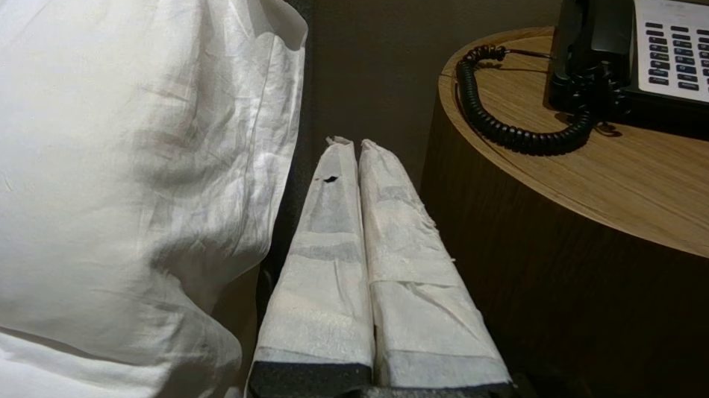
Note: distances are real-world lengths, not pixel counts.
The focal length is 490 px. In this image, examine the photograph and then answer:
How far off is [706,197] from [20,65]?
472 millimetres

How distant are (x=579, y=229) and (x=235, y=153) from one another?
25.1 centimetres

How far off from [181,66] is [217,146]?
0.064 metres

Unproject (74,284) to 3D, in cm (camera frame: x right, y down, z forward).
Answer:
(-14.4, 4.4, 24.2)

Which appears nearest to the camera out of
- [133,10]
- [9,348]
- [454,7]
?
[9,348]

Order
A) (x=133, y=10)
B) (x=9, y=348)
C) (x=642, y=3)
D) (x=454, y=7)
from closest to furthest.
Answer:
(x=9, y=348), (x=133, y=10), (x=642, y=3), (x=454, y=7)

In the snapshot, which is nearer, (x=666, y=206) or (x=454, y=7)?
(x=666, y=206)

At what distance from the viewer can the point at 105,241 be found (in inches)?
9.83

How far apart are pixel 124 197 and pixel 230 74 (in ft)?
0.544

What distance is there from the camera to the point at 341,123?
0.825 metres

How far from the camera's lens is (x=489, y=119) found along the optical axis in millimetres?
411

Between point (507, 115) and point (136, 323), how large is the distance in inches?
13.59

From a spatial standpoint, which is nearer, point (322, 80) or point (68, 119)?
point (68, 119)

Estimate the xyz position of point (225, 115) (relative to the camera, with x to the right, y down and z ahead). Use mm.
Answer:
(-100, -65, 371)

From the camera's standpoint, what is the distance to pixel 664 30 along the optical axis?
48.5cm

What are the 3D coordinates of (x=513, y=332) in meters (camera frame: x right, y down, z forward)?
(0.134, 0.113, 0.435)

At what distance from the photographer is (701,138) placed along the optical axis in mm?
441

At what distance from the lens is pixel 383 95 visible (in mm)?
790

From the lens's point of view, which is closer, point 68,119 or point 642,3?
point 68,119

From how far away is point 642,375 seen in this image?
1.287 ft

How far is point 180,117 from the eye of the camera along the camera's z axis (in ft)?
1.009

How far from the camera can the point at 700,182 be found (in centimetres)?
38.7

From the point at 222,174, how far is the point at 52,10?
0.533ft
